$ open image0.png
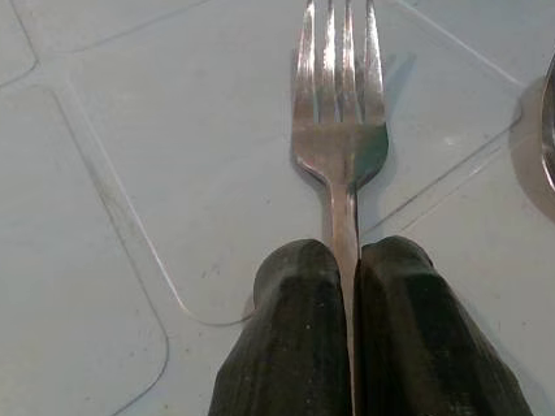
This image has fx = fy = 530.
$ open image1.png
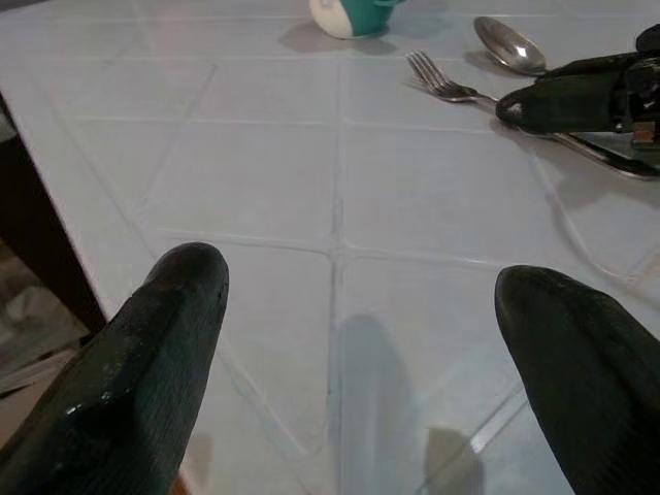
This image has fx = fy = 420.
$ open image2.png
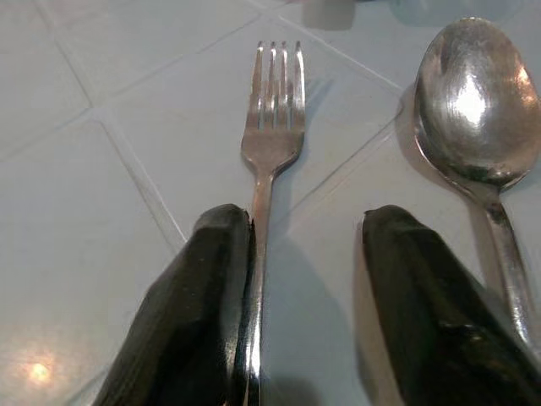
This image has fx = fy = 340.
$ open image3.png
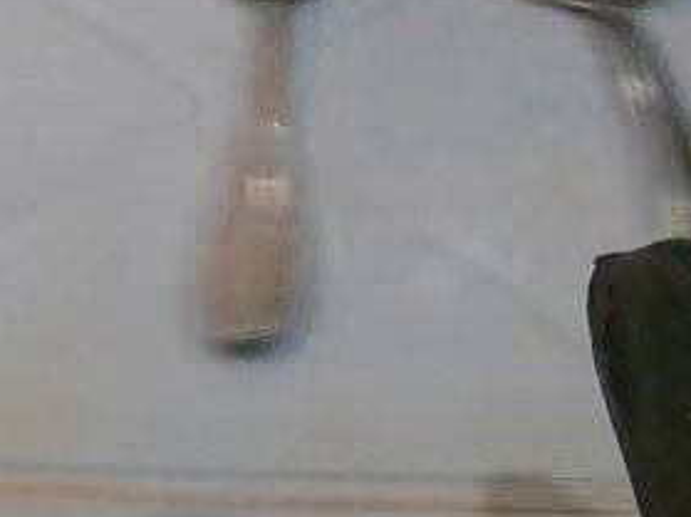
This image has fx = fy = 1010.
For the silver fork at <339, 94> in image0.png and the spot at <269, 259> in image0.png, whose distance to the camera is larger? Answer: The silver fork at <339, 94> in image0.png
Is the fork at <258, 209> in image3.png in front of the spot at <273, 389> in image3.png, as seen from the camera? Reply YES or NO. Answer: NO
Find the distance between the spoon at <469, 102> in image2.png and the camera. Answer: About 111 mm
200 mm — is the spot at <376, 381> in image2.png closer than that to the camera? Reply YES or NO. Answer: YES
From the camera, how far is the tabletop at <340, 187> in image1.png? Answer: About 232 mm
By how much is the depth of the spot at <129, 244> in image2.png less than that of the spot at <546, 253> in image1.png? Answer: 87 mm
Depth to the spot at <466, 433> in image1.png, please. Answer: About 139 mm
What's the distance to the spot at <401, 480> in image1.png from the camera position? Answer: About 130 mm
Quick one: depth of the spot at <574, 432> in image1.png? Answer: About 71 mm
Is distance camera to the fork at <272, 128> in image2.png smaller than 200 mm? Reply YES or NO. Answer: YES
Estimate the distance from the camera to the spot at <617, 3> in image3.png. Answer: About 241 mm
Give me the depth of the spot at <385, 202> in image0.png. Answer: About 123 mm
